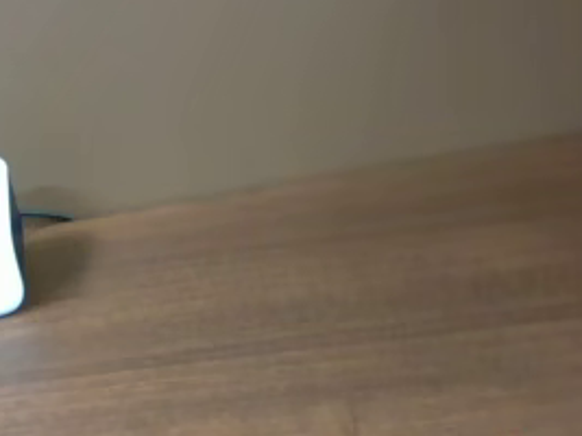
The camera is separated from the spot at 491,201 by 0.563 m.
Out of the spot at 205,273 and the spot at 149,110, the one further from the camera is the spot at 149,110.
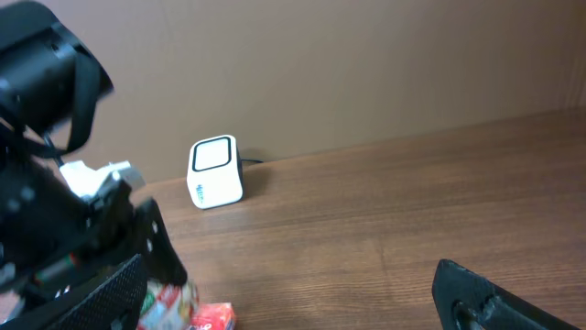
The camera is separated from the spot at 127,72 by 0.575 m.
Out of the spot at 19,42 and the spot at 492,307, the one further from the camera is the spot at 19,42.
